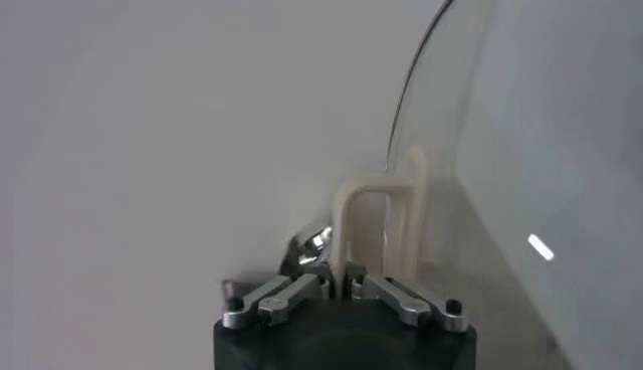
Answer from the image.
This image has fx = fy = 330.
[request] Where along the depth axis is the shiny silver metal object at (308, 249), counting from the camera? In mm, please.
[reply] 613 mm
